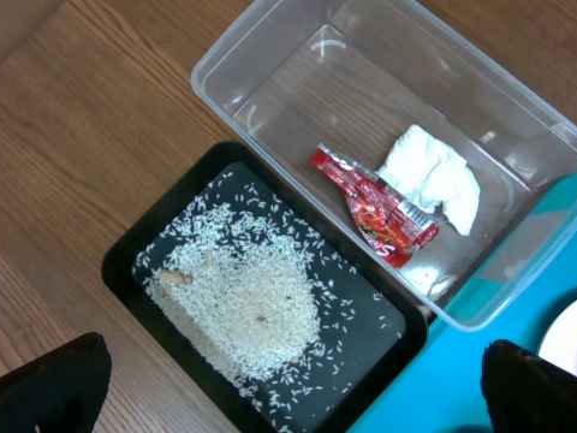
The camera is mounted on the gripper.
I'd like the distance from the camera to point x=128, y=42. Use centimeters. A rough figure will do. approx. 46 centimeters
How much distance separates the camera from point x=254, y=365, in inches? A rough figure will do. approx. 15 inches
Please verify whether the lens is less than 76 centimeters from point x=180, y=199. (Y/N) Y
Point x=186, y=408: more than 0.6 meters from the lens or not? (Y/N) N
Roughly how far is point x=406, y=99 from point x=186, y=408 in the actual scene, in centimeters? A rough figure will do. approx. 39 centimeters
